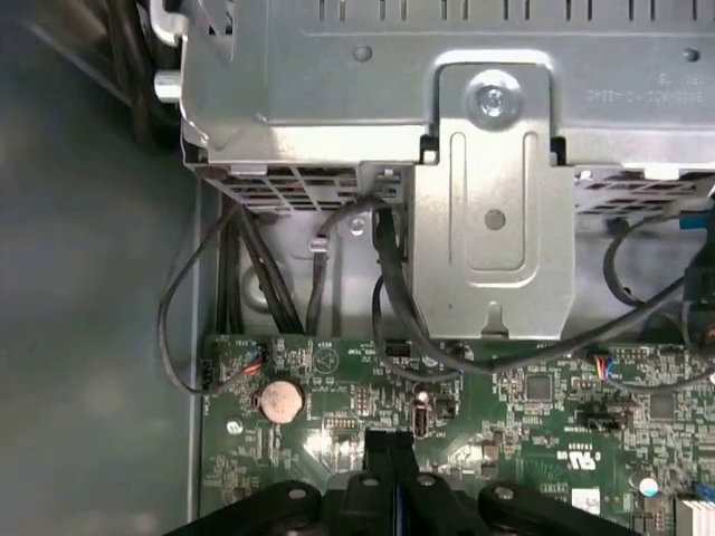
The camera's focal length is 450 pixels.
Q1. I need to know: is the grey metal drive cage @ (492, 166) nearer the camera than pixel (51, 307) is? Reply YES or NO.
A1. NO.

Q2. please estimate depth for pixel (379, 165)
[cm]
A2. Roughly 14.0 centimetres from the viewpoint.

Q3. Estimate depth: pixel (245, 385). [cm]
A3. The camera is 21.5 centimetres from pixel (245, 385).

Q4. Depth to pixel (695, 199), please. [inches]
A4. About 6.9 inches from the camera.

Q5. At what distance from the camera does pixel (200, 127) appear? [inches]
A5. Looks like 5.5 inches.

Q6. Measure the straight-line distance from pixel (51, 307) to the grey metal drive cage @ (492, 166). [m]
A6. 0.127 metres or so.

